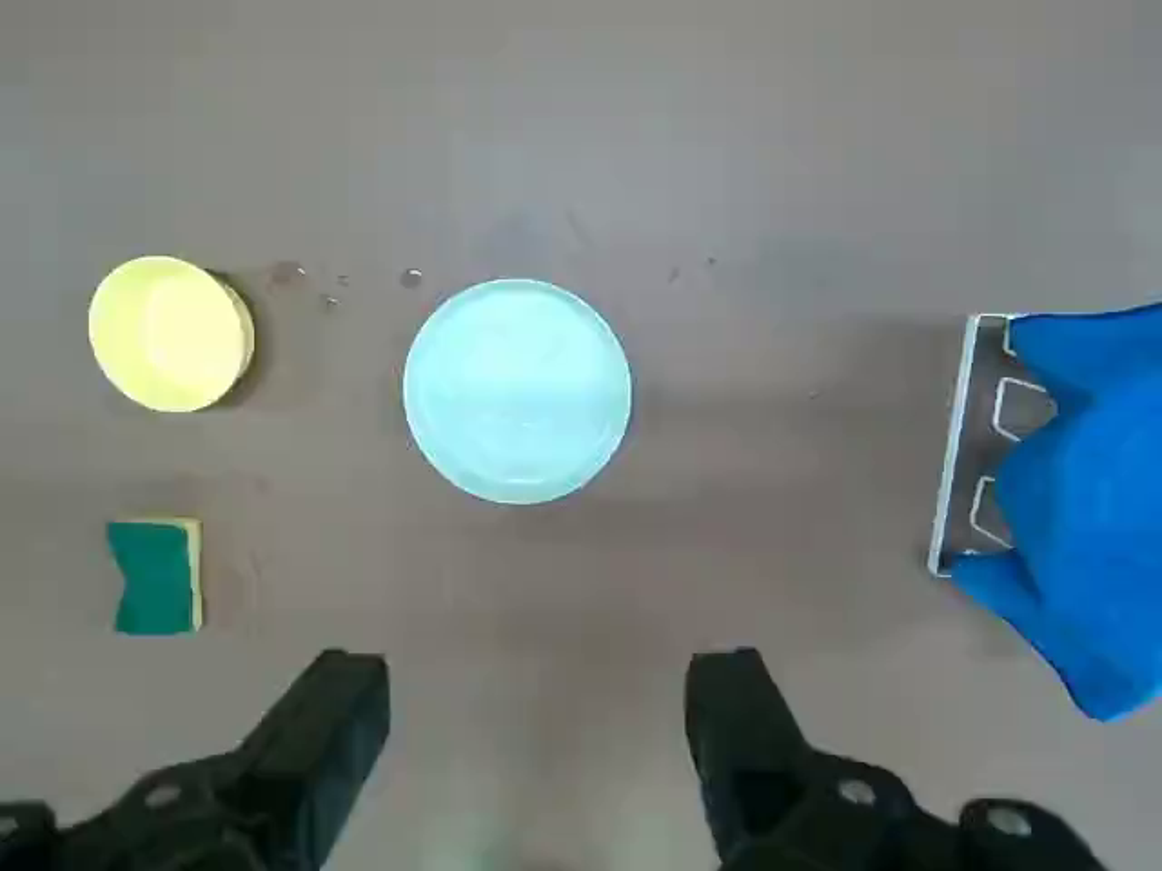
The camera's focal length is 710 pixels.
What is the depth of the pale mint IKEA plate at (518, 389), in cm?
57.6
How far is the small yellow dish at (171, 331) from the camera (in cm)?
55.4
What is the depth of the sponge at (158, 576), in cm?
60.4
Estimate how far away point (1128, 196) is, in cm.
54.5
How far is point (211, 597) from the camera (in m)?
0.630
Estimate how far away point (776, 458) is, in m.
0.595
